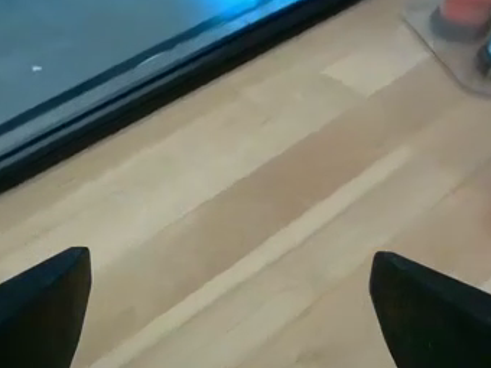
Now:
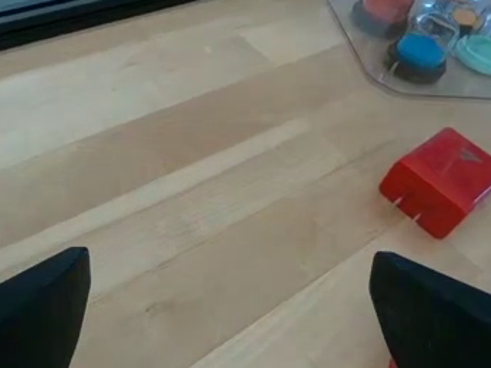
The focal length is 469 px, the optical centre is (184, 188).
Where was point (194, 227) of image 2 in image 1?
[324, 273]
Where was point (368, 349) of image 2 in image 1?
out of view
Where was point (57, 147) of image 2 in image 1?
[181, 217]
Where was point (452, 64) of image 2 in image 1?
out of view
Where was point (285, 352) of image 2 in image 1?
out of view
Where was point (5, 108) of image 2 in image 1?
[128, 188]
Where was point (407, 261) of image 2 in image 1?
on the gripper
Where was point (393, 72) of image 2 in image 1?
out of view
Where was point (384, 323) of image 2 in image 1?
on the gripper
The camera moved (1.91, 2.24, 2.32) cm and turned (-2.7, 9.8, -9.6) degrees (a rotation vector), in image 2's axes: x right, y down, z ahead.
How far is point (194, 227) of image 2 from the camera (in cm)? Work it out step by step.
In image 1: (324, 273)
Lens distortion: small
With the camera's turn undone = (324, 273) rotated by (2.7, -9.8, 9.6) degrees = (226, 263)
Disparity in y = 263 − 227 = 36 px
Pixels from centre = 263 − 188 = 75 px
Depth = (focal length × move down − pixels from centre × move ahead) ÷ disparity = (469 × 2.24 − 75 × 2.32) ÷ 36 = (1050.56 − 174) ÷ 36 = 876.56 ÷ 36 = 24.3 cm
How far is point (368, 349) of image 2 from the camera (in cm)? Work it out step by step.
In image 1: out of view, so can't triangulate
Estimated depth ≈ 21.6 cm
